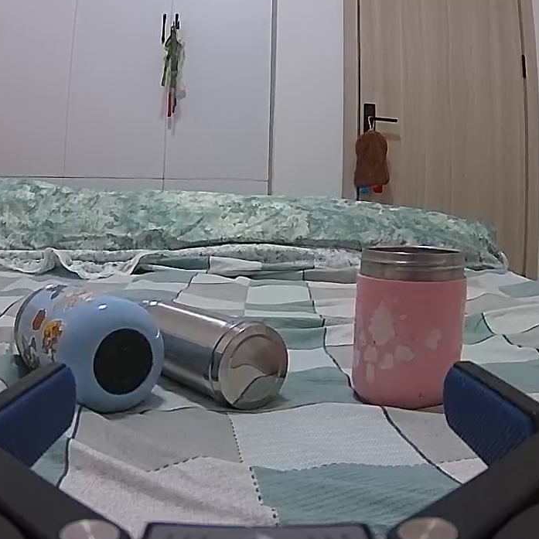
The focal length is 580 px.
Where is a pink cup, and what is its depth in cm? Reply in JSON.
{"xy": [410, 328], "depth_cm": 38.4}
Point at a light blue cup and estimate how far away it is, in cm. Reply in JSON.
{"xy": [93, 354], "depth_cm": 35.8}
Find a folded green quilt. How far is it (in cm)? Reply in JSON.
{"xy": [124, 219], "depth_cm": 121.5}
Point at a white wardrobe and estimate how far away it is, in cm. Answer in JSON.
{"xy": [108, 2], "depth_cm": 231.6}
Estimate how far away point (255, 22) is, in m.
2.348
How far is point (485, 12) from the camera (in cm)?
239.4
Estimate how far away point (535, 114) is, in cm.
241.6
